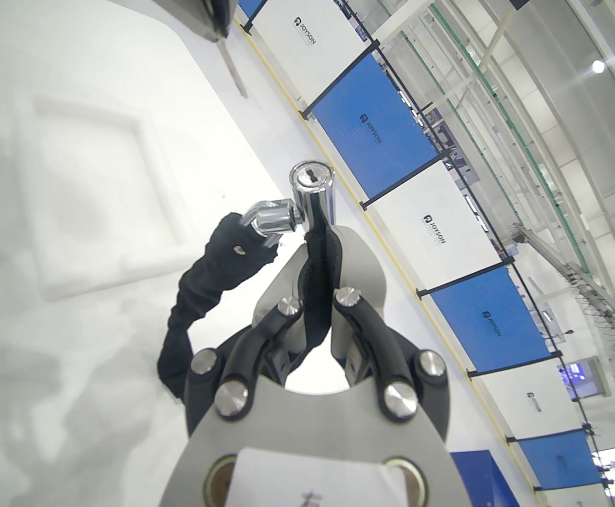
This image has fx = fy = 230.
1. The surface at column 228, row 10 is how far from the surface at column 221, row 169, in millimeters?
406 millimeters
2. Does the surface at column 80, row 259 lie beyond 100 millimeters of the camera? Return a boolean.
true
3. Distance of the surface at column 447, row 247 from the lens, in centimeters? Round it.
285 centimeters
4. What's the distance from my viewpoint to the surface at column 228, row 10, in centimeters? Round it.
10 centimeters
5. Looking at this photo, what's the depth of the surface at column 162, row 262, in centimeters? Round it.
26 centimeters
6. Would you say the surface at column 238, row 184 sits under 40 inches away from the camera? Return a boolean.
true
